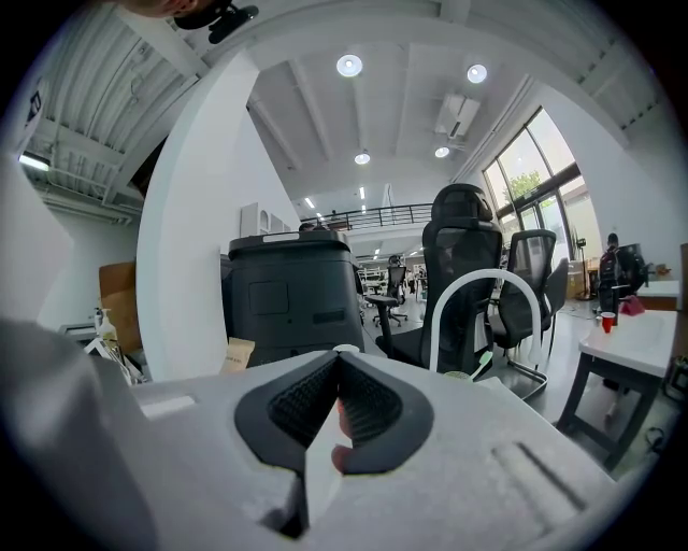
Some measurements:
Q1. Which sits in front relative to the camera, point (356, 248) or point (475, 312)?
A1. Measured from the camera, the closer of point (356, 248) and point (475, 312) is point (475, 312).

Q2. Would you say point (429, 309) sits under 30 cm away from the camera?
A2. no

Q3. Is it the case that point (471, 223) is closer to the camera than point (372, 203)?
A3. yes

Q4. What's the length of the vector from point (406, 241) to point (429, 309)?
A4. The vector from point (406, 241) to point (429, 309) has a length of 574 cm.

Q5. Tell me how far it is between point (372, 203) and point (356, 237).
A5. Point (356, 237) lies at a distance from point (372, 203) of about 158 cm.

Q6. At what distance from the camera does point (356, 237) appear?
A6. Point (356, 237) is at a depth of 577 cm.

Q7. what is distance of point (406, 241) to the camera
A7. From the look of it, point (406, 241) is 572 cm from the camera.

